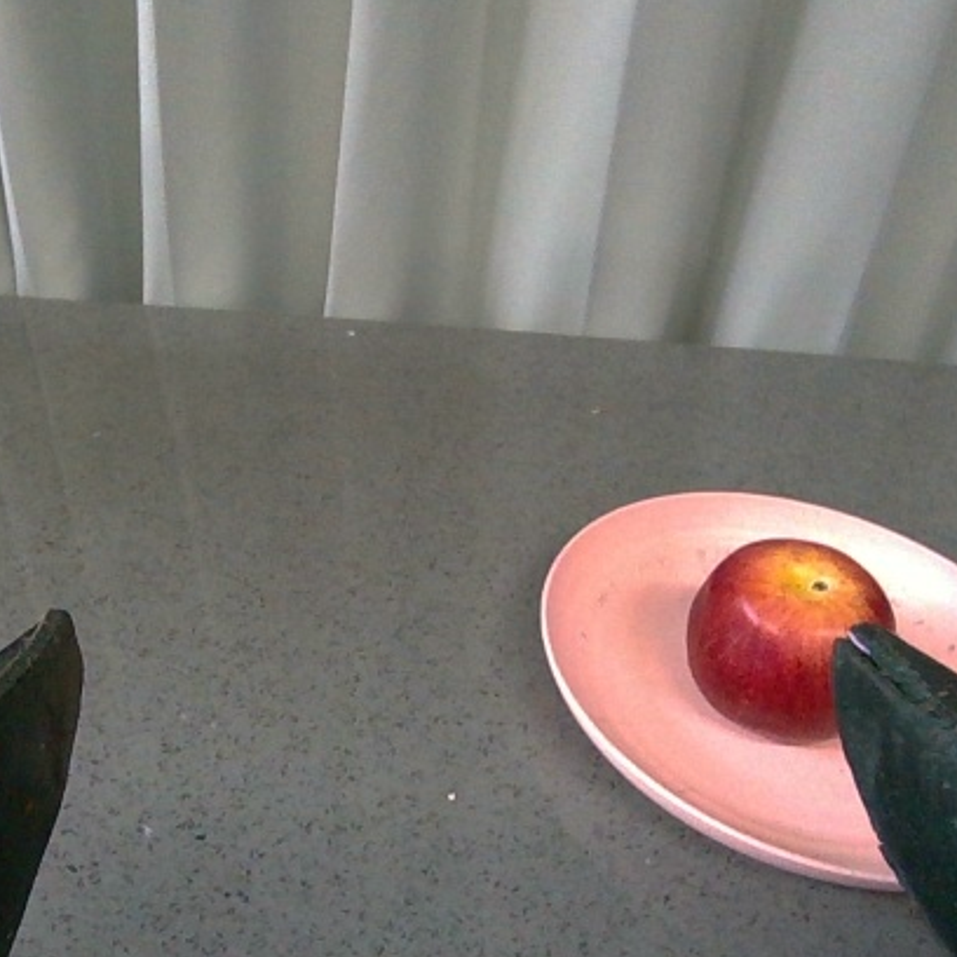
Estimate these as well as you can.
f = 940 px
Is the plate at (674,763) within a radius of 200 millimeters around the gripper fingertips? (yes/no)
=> No
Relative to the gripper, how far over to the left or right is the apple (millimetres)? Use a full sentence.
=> Measured left/right from the fingertips, the apple sits 151 millimeters to the right.
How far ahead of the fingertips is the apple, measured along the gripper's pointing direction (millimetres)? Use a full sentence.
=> In the pointing direction, the distance still to close between the jaws and the apple is 207 millimeters.
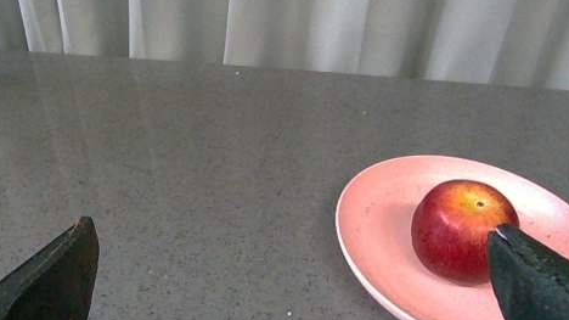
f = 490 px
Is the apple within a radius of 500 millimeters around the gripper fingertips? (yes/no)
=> Yes
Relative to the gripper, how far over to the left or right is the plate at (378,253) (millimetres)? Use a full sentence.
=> Measured left/right from the fingertips, the plate sits 106 millimeters to the right.
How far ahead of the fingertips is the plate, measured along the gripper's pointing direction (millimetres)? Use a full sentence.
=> In the pointing direction, the distance still to close between the jaws and the plate is 228 millimeters.
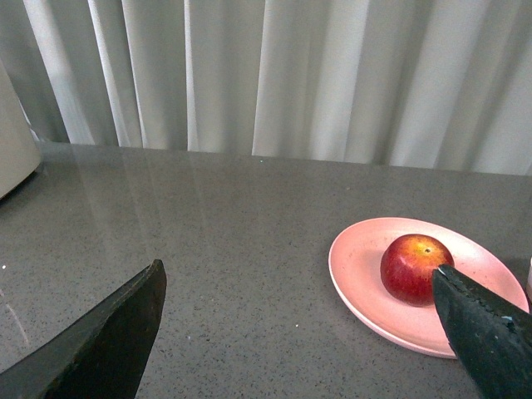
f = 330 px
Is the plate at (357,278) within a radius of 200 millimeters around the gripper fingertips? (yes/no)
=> No
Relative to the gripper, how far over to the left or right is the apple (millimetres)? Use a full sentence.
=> Measured left/right from the fingertips, the apple sits 151 millimeters to the right.
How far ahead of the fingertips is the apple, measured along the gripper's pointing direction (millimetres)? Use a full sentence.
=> In the pointing direction, the distance still to close between the jaws and the apple is 206 millimeters.
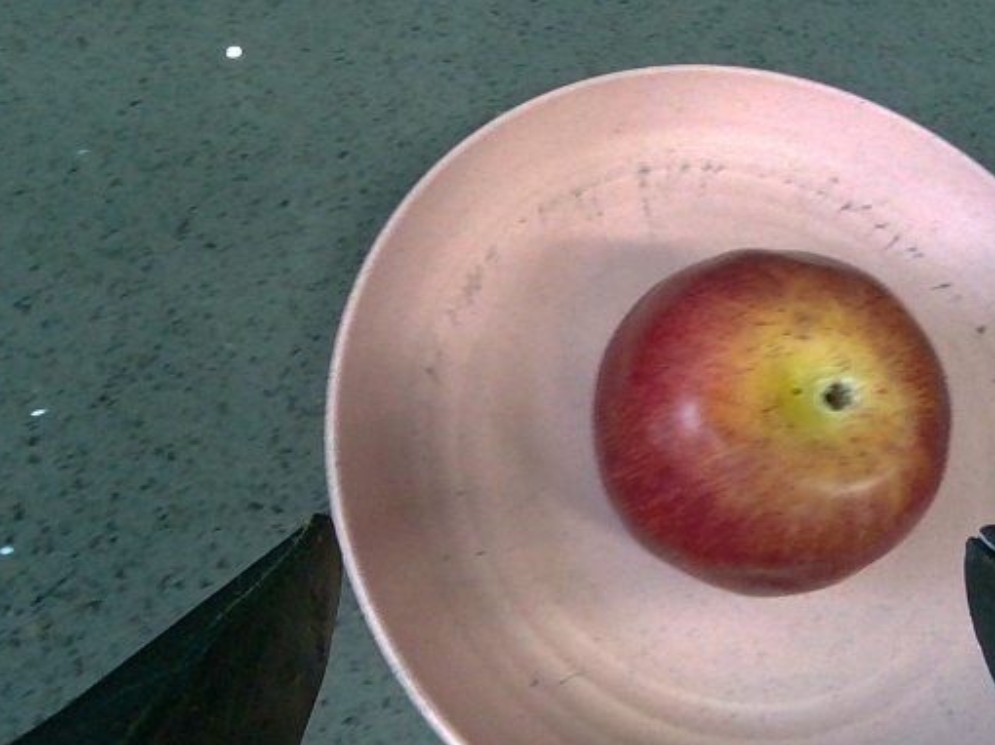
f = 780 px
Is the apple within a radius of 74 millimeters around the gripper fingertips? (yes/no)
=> Yes
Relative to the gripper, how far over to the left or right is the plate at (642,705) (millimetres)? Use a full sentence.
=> Measured left/right from the fingertips, the plate sits 8 millimeters to the right.
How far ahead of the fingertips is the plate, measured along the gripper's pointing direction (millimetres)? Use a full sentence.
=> In the pointing direction, the distance still to close between the jaws and the plate is 47 millimeters.
